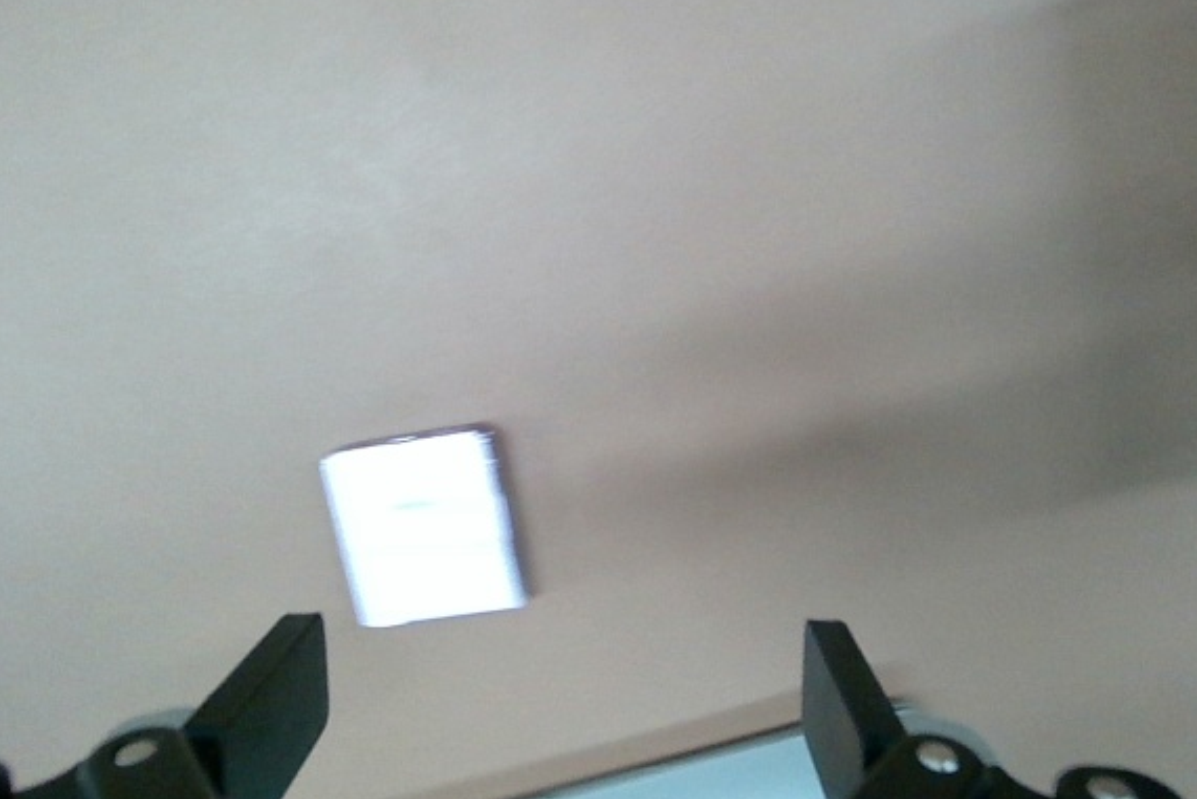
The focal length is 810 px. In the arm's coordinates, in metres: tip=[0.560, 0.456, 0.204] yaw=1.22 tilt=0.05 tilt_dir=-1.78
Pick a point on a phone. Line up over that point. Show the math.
Phone: pixel (424, 525)
Going straight down, the gripper lands at: (618, 422)
Gap right in the image ~ -0.090 m
Gap up in the image ~ -0.048 m
Image right, in the arm's axes = (cos(yaw), sin(yaw)) = (cos(1.22), sin(1.22)) = (0.344, 0.939)
Image up, in the arm's axes = (-sin(yaw), cos(yaw)) = (-0.939, 0.344)
Move = gap right * image right + gap up * image up = -0.090 * (0.344, 0.939) + (-0.048) * (-0.939, 0.344) = (0.014, -0.101) m
Goal = tip + move = (0.560, 0.456) + (0.014, -0.101) = (0.574, 0.355) m
Distance to move = sqrt(0.014**2 + (-0.101)**2) = 0.102 m
Already lined up (within 0.02 m)? 0.102 >= 0.02, so no
